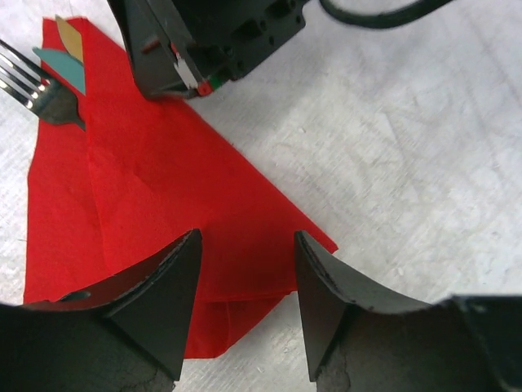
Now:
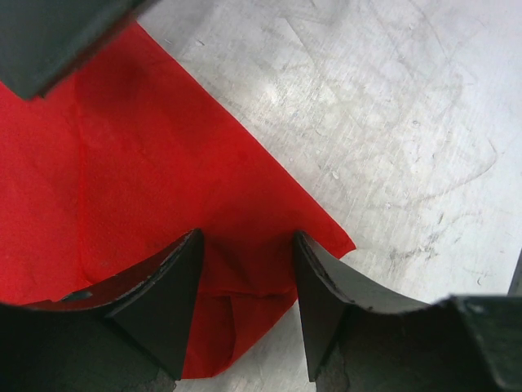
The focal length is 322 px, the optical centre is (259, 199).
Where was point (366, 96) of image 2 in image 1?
[449, 201]
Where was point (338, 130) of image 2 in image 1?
[413, 229]
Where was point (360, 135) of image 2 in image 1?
[433, 237]
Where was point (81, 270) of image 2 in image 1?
hidden
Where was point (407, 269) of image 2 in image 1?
hidden
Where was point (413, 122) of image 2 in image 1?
[493, 233]
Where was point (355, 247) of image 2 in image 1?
hidden
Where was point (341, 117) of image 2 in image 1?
[419, 217]
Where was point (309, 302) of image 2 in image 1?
on the gripper
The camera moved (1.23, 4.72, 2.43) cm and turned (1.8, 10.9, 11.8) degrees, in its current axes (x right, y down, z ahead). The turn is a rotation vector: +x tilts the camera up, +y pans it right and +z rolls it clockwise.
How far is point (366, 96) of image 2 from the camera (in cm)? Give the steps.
Match in image 1: (449, 201)
Lens distortion: small
With the camera's turn undone = (449, 201) rotated by (-1.8, -10.9, -11.8) degrees = (372, 181)
Shift in y = 181 − 96 = 85 px
Pixels from centre = 181 − 199 = -18 px
Depth = (focal length × move down − pixels from centre × move ahead) ÷ shift = (322 × 4.72 − (-18) × 2.43) ÷ 85 = (1519.84 − (-43.74)) ÷ 85 = 1563.58 ÷ 85 = 18.4 cm
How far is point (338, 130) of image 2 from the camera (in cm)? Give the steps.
Match in image 1: (413, 229)
Lens distortion: small
With the camera's turn undone = (413, 229) rotated by (-1.8, -10.9, -11.8) degrees = (347, 213)
Shift in y = 213 − 130 = 83 px
Pixels from centre = 213 − 199 = 14 px
Depth = (focal length × move down − pixels from centre × move ahead) ÷ shift = (322 × 4.72 − 14 × 2.43) ÷ 83 = (1519.84 − 34.02) ÷ 83 = 1485.82 ÷ 83 = 17.9 cm
